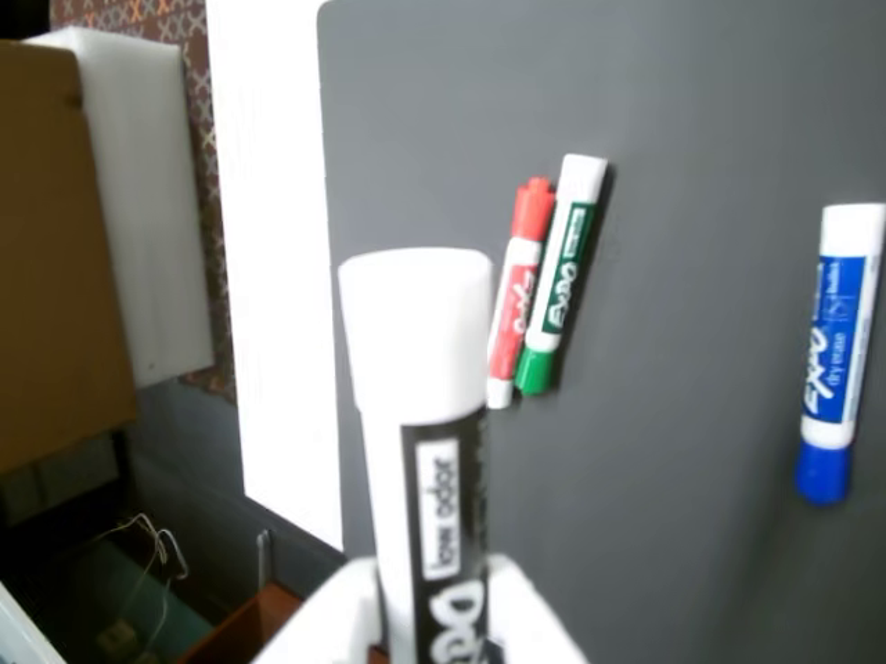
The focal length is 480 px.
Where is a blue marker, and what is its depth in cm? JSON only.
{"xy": [834, 353], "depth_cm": 18.0}
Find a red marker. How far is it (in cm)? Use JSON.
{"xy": [511, 296], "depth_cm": 24.8}
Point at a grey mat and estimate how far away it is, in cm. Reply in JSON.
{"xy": [692, 139], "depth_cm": 20.2}
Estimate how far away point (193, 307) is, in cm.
68.1
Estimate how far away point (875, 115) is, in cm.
16.8
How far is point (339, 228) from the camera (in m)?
0.326
